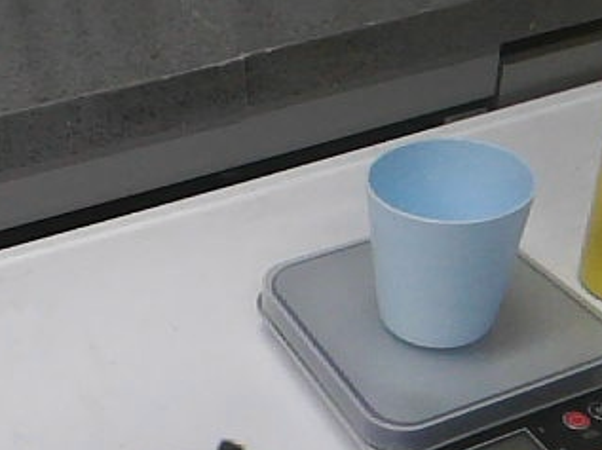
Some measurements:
How wide is the cup from the gripper's point of view?
Answer:
About 6.6 centimeters.
What's the depth of the cup in this frame?
Answer:
About 40.9 centimeters.
How long is it, the cup?
Answer:
About 10.1 centimeters.
The cup located at (449, 245) is how far from the scale located at (479, 390)?
Answer:
About 7.5 centimeters.
